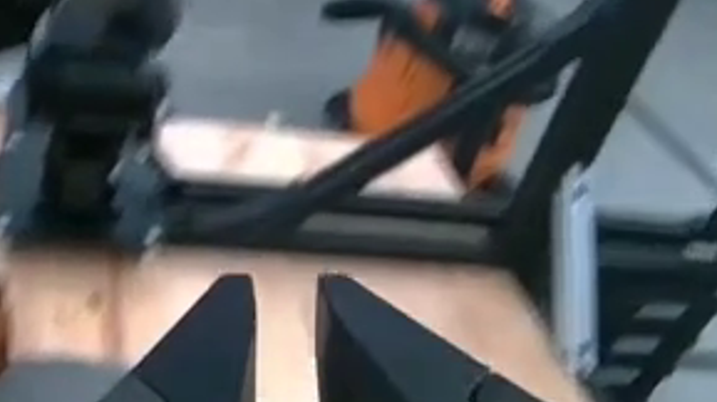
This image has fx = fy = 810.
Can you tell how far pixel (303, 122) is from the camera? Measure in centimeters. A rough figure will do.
252 cm from the camera.

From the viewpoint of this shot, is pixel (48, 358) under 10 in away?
no

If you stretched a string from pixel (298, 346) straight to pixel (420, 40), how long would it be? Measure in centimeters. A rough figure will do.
Approximately 164 cm.

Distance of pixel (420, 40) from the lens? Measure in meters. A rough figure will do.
It's roughly 2.10 m from the lens.

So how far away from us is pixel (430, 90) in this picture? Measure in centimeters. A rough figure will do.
I'd estimate 214 cm.

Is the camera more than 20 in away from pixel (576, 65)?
yes

